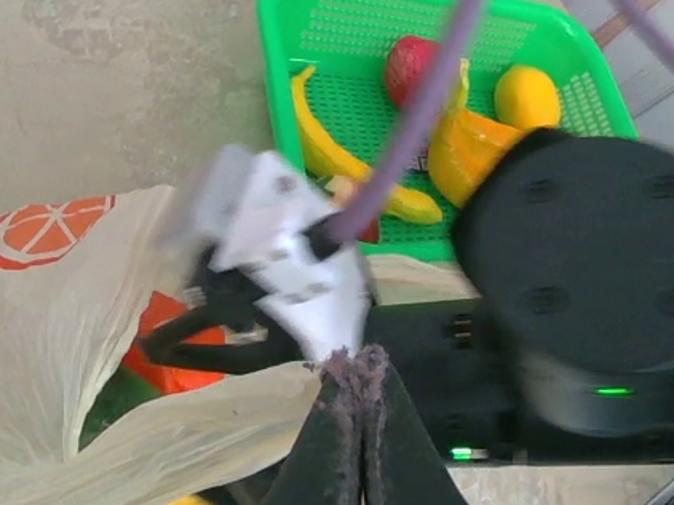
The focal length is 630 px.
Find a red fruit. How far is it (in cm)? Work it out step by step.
Pixel: (412, 53)
Endpoints: (388, 94), (421, 39)
Size in pixels = √((421 - 388)² + (94 - 39)²) = 64 px
Actual size ≈ 5.9 cm
Distance from the camera = focal length × actual size / size in pixels = 630 × 5.9 / 64 = 58.1 cm
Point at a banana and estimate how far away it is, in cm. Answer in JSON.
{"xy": [328, 159], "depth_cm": 50.2}
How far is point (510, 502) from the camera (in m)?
0.49
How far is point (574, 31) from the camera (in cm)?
64.0
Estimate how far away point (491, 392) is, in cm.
19.1
